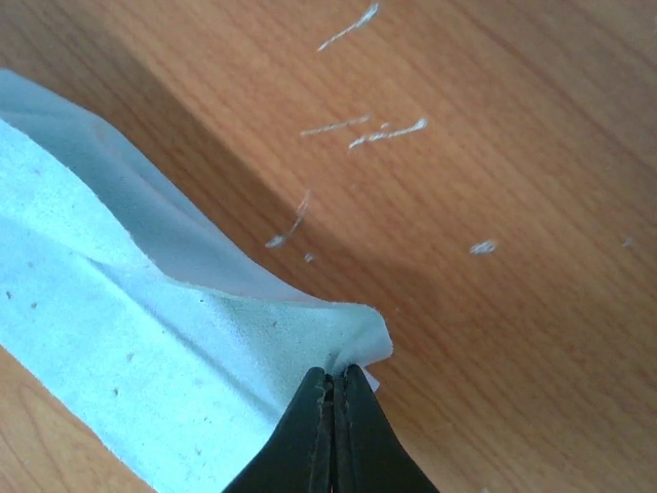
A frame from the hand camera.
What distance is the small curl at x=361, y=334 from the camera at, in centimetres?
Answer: Around 9.8 cm.
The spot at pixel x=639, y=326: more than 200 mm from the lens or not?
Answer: No
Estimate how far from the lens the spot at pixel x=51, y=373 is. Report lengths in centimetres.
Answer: I'd say 11.9 cm.
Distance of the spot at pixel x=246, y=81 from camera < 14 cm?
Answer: Yes
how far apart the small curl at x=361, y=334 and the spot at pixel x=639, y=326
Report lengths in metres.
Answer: roughly 0.068 m
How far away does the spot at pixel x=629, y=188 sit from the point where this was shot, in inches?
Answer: 3.8 in or so.
